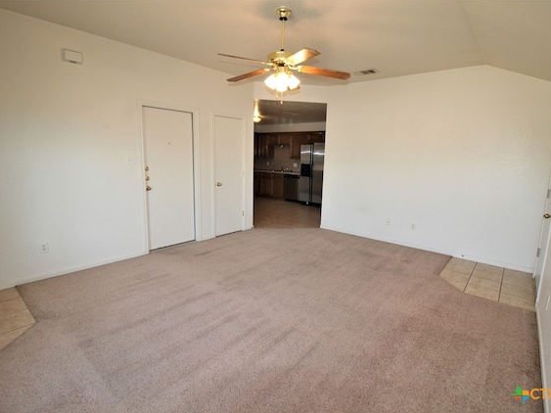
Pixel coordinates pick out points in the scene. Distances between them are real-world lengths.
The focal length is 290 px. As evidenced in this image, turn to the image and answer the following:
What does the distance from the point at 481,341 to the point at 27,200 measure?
445 centimetres

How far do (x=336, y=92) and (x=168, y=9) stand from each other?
3294 millimetres

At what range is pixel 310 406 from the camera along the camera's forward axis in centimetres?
168

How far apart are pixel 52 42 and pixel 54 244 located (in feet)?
7.04

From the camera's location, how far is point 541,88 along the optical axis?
337 cm

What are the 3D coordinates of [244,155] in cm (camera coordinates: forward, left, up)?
(534, 56, 93)

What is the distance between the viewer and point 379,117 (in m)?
4.77

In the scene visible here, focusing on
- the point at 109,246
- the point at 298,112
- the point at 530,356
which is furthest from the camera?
the point at 298,112

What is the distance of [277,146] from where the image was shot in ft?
30.1

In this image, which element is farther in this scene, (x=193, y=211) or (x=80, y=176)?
(x=193, y=211)

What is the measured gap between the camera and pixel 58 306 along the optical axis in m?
2.75

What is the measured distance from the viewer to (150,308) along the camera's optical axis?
273cm

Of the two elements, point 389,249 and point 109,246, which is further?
point 389,249

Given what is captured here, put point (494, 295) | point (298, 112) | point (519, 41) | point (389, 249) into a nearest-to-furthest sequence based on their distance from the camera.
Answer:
point (519, 41) < point (494, 295) < point (389, 249) < point (298, 112)

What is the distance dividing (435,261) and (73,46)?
5.12 meters

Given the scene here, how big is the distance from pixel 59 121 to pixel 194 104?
1.75m

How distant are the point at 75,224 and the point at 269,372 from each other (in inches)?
114

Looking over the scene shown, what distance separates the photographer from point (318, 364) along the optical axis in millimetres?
2020

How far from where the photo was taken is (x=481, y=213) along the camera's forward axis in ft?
12.9

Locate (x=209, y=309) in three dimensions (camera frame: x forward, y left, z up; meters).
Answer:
(2.73, 0.60, -0.96)

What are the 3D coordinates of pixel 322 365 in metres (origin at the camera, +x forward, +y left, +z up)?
(2.01, -0.33, -1.10)

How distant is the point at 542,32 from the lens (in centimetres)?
218

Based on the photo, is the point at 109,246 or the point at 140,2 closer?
the point at 140,2
